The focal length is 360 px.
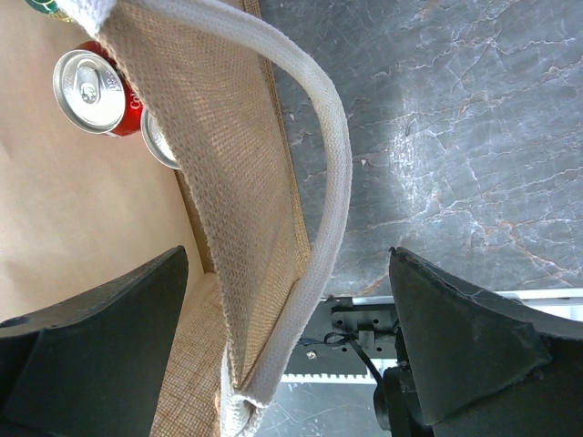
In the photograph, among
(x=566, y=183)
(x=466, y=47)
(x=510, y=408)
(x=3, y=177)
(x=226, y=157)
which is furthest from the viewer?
(x=566, y=183)

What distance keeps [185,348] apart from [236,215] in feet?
0.548

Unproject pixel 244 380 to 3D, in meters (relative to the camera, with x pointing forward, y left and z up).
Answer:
(0.129, 0.017, -0.058)

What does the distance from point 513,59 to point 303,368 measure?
0.390 m

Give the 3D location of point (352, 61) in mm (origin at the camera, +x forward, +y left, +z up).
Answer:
(303, -52, 136)

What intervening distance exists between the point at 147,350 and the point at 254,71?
0.194 metres

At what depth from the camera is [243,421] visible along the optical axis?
131 mm

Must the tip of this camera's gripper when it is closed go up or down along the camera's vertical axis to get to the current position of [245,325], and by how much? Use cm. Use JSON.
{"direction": "down", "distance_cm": 2.1}

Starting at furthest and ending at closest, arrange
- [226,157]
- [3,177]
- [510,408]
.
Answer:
[3,177]
[226,157]
[510,408]

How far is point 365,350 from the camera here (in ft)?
1.345

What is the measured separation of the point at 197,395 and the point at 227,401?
11.0 centimetres

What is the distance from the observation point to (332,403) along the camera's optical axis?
1.523 ft

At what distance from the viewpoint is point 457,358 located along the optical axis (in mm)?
89

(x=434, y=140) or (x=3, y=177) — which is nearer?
(x=3, y=177)

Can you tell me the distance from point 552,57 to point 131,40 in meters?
0.315

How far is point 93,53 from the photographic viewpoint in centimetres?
22.3

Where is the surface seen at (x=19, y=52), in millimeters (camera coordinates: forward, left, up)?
(244, 189, 116)

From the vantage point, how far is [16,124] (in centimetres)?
25.6

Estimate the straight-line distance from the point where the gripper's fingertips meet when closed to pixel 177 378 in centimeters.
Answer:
13.8

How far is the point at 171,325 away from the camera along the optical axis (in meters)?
0.129

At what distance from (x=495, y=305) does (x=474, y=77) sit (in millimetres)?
267

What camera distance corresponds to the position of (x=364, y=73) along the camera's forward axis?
11.99 inches

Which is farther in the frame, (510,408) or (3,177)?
(3,177)

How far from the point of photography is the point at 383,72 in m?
0.302

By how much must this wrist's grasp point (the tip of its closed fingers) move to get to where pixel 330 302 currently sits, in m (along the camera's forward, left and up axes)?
(0.254, -0.046, -0.077)

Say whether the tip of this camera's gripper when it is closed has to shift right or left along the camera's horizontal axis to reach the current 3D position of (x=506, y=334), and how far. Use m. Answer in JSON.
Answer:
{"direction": "right", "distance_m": 0.044}

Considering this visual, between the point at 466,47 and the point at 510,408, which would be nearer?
the point at 510,408
